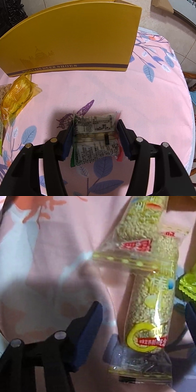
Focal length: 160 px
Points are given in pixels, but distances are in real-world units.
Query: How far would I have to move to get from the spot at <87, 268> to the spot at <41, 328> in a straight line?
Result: approximately 74 mm
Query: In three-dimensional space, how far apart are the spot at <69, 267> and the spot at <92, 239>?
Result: approximately 33 mm
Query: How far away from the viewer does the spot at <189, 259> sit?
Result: approximately 122 mm
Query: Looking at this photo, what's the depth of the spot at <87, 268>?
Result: approximately 131 mm
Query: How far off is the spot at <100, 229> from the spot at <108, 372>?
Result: approximately 130 mm
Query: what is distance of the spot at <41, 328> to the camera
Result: approximately 148 mm
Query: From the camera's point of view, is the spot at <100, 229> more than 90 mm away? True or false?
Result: true
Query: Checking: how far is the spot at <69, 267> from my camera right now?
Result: approximately 137 mm
